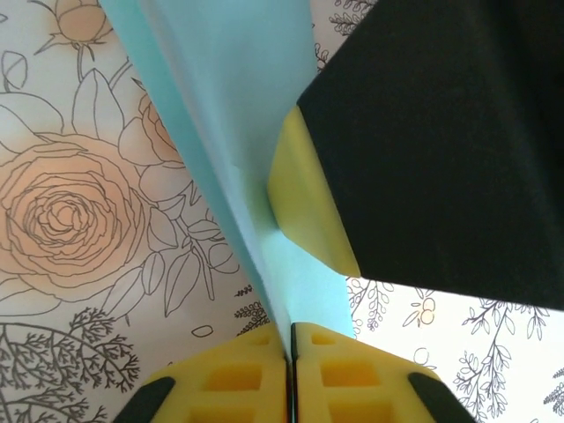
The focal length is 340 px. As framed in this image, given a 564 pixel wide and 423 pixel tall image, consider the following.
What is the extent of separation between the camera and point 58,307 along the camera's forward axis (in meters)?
0.08

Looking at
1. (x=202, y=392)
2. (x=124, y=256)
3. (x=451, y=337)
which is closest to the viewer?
(x=202, y=392)

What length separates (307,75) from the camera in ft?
0.37

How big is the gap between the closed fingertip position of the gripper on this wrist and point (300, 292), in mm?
13

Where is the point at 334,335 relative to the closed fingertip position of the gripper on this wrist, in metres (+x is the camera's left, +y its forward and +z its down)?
(-0.010, -0.014, -0.006)

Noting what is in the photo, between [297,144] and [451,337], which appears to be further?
[451,337]

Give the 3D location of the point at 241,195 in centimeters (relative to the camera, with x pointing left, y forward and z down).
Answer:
(1.3, 9.8, -0.5)

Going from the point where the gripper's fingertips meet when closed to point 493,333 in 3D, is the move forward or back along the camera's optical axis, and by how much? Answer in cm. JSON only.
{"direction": "forward", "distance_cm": 2.8}

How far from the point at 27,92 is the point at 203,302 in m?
0.07

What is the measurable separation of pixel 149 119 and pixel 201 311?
0.06 m

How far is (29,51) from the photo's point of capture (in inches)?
3.53

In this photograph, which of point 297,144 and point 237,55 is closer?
point 297,144

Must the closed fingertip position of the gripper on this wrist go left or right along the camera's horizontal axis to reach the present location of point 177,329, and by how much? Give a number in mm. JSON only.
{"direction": "left", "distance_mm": 31}

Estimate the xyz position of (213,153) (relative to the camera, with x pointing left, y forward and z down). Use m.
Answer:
(0.020, 0.098, -0.017)

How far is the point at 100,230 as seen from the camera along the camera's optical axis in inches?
3.52

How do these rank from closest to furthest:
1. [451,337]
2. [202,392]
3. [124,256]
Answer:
[202,392]
[124,256]
[451,337]

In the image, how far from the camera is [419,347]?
0.11m

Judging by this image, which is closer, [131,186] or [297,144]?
[297,144]

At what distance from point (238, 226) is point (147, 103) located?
43 millimetres

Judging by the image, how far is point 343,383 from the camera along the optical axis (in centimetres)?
7.1

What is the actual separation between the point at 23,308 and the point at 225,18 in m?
0.10

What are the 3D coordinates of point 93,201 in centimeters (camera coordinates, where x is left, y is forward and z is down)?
(5.0, 9.0, -0.3)

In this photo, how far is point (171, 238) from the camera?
0.309 feet

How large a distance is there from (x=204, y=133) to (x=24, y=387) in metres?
0.08

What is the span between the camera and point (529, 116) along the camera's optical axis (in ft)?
0.14

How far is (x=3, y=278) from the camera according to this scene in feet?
0.27
